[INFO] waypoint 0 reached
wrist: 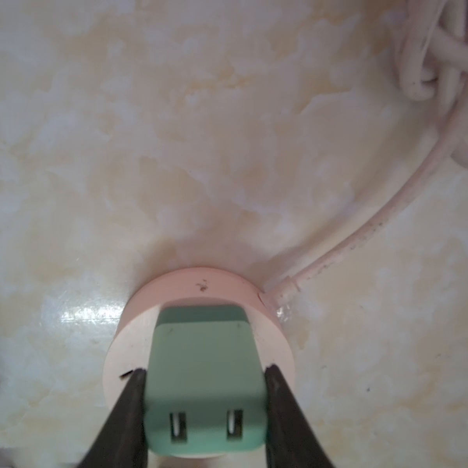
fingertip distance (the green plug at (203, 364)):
1.0 cm
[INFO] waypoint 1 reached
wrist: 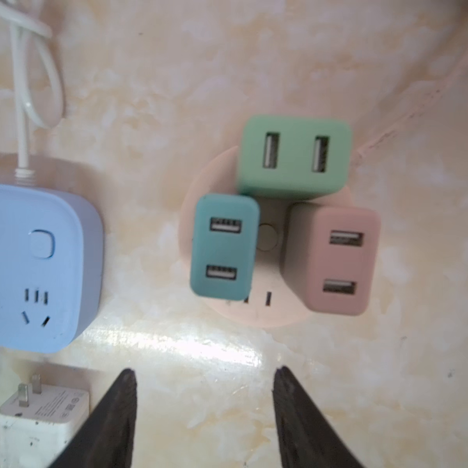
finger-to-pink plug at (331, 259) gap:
6.6 cm
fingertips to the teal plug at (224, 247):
4.8 cm
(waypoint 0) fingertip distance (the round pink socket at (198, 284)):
4.6 cm
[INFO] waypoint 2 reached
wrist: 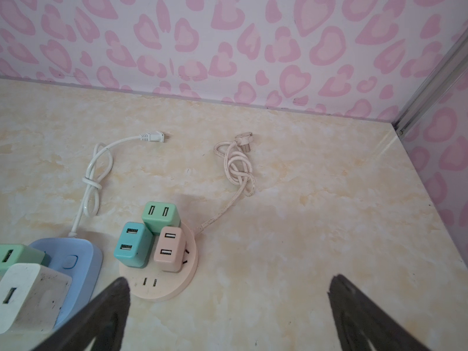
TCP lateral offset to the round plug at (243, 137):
3.1 cm to the right
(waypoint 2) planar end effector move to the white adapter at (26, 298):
19.4 cm to the left; 9.4 cm down
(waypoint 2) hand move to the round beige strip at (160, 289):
8.3 cm to the left; 13.7 cm down; 9.6 cm forward
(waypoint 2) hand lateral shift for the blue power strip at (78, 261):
19.8 cm to the left
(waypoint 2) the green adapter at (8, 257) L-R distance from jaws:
24.3 cm to the left
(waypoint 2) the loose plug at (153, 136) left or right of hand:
left
